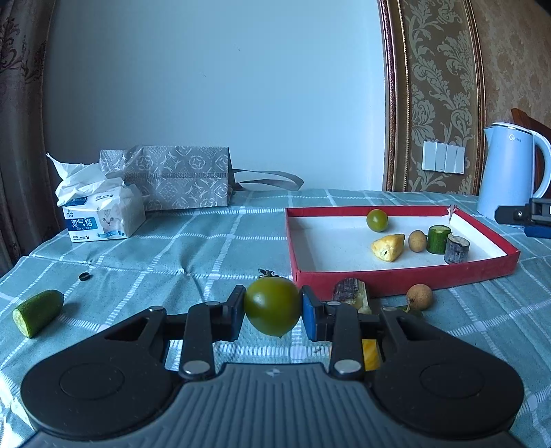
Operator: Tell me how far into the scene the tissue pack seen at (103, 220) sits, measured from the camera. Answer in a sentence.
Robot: It's 35.0 cm away.
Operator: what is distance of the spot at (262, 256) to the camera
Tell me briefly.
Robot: Roughly 32.3 cm.
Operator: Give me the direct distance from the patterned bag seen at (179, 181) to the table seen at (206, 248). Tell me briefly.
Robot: Best guess: 20.4 cm.
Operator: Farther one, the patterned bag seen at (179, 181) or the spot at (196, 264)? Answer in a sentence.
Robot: The patterned bag seen at (179, 181) is farther.
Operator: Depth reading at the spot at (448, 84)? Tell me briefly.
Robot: 56.6 cm.
